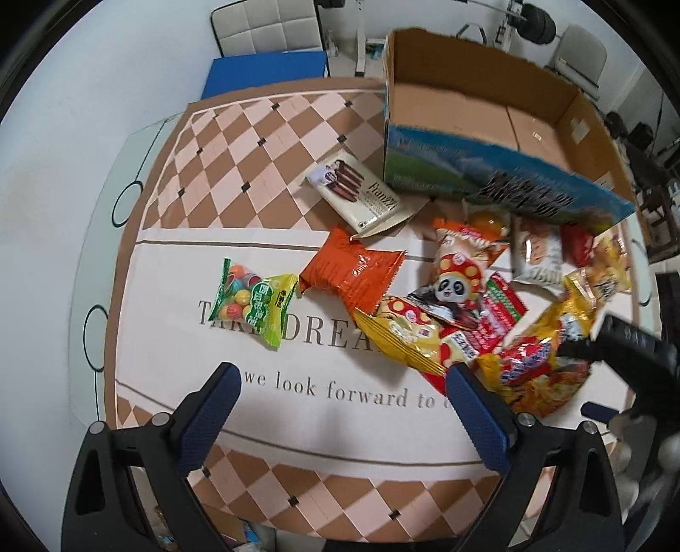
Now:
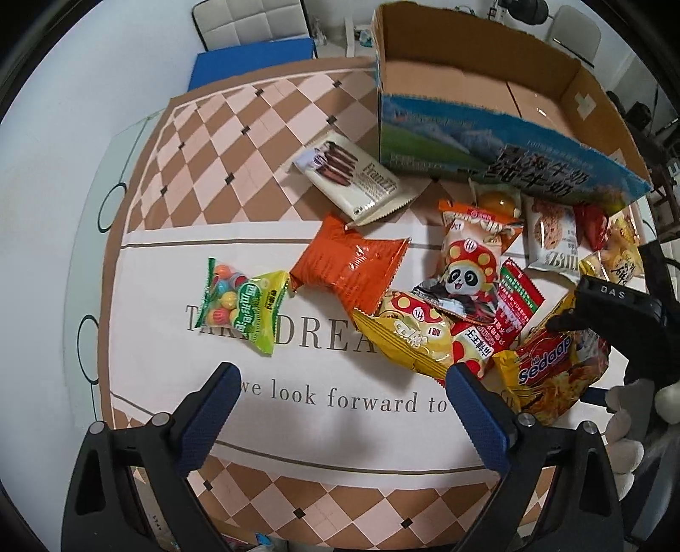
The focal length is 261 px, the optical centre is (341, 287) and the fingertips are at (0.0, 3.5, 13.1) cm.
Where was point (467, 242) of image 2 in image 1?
[456, 256]
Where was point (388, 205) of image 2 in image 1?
[389, 221]
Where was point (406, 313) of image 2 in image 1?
[399, 314]
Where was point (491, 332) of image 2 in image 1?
[476, 337]
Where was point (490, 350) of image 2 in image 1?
[475, 353]
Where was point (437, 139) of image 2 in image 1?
[435, 165]
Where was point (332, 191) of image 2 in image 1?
[340, 206]
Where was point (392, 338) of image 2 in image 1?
[387, 335]
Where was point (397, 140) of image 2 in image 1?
[399, 163]
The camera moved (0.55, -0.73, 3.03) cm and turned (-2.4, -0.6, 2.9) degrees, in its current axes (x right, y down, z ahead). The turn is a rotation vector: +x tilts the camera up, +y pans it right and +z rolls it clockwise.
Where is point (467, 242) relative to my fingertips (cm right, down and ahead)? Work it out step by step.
In image 1: (456, 256)
Lens distortion: small
With the camera's turn undone = (456, 256) rotated by (2.4, 0.6, -2.9) degrees = (458, 239)
Disparity in x = 458 − 467 = -9 px, too small to triangulate
Estimated depth ≈ 19.6 cm
Right of the camera ≈ 10.5 cm
Down from the camera ≈ -3.7 cm
Offset = (right, down, depth) − fingertips = (10.5, -3.7, 19.6) − (0.0, 3.5, 13.1) = (10.5, -7.2, 6.5) cm
Between the fingers? no
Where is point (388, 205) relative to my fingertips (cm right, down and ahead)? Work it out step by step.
In image 1: (389, 221)
Lens distortion: small
With the camera's turn undone = (389, 221) rotated by (2.4, 0.6, -2.9) degrees = (389, 207)
Disparity in y = 207 − 205 = 2 px, too small to triangulate
Estimated depth ≈ 22.6 cm
Right of the camera ≈ 4.2 cm
Down from the camera ≈ -7.4 cm
Offset = (right, down, depth) − fingertips = (4.2, -7.4, 22.6) − (0.0, 3.5, 13.1) = (4.2, -10.9, 9.5) cm
Between the fingers? no
